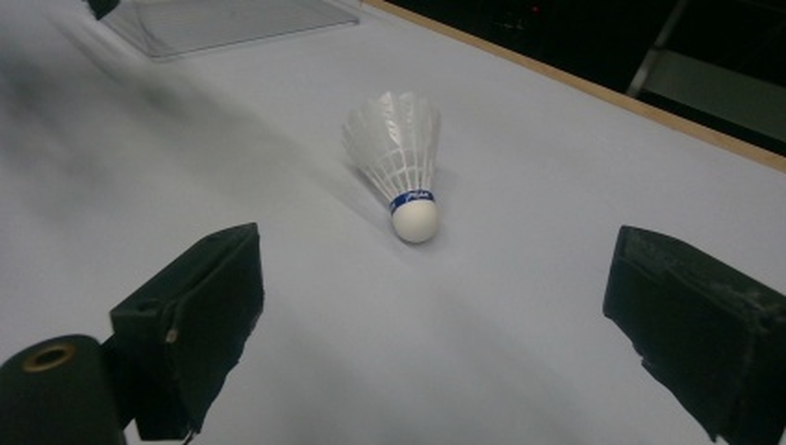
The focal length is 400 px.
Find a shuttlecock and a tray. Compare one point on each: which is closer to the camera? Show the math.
Shuttlecock: pixel (399, 158), depth ≈ 22.6 cm
Tray: pixel (232, 19), depth ≈ 44.4 cm
Comparison: 22.6 < 44.4
Closer: shuttlecock
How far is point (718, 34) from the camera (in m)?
1.197
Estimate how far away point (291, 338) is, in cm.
17.8
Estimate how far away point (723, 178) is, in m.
0.319
